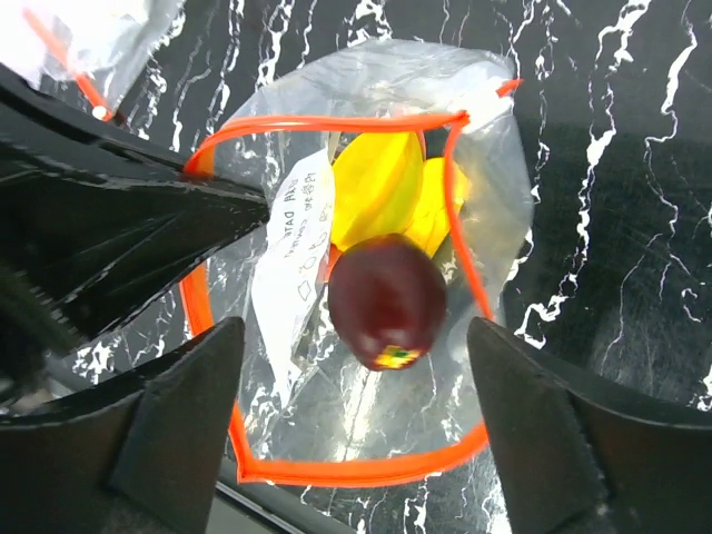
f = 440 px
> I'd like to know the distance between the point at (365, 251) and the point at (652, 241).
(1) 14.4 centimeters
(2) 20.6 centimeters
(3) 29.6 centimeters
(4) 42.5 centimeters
(2)
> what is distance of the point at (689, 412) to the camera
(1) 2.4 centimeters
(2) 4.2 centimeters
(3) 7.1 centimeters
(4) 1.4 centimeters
(3)
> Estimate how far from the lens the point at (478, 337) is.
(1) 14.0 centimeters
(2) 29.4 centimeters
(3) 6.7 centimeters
(1)
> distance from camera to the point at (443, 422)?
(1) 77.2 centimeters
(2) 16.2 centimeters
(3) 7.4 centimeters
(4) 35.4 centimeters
(4)
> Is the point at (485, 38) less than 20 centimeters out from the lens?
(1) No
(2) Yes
(1)
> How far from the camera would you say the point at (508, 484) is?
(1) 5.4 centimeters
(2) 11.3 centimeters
(2)
